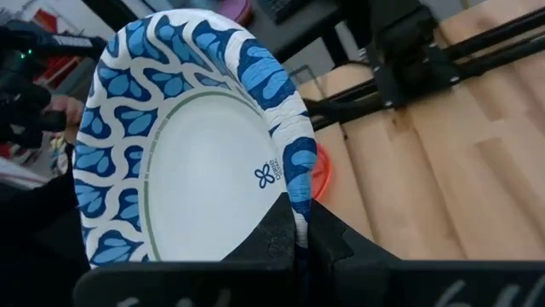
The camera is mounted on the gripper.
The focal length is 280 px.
Let me check the distance from the point at <516, 217> to the point at <189, 83>. I need it in inches. Roughly is fine.
=> Approx. 16 inches.
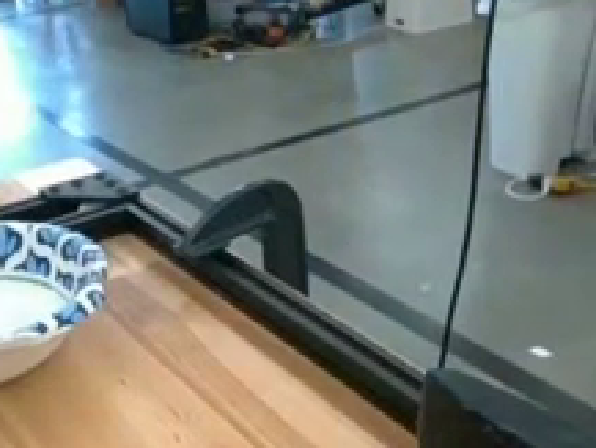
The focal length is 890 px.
Let me check the distance from the point at <306, 12> to the point at <446, 221>. I need it in inches. Roughly is fine.
=> Approx. 91 inches.
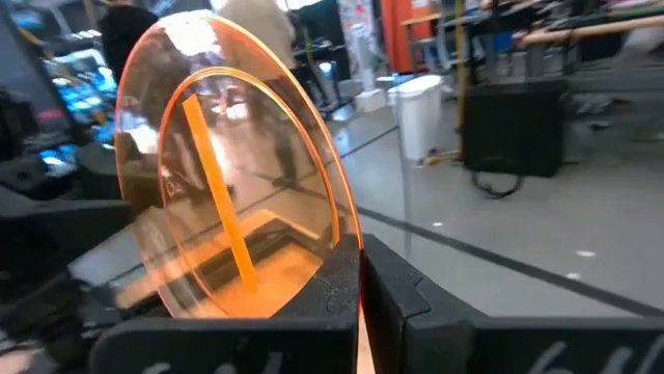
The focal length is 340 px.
Let me check the distance from the point at <558, 183> to the point at <37, 299>. I need it in inches. Roughly is fine.
=> Approx. 95 inches.
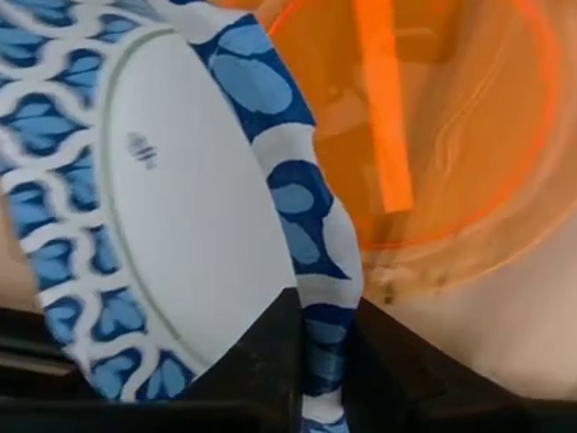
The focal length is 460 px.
Let me check the distance from the point at <547, 246> to the point at <339, 283>. I need it in inches. Roughly is fine.
=> Approx. 7 inches.
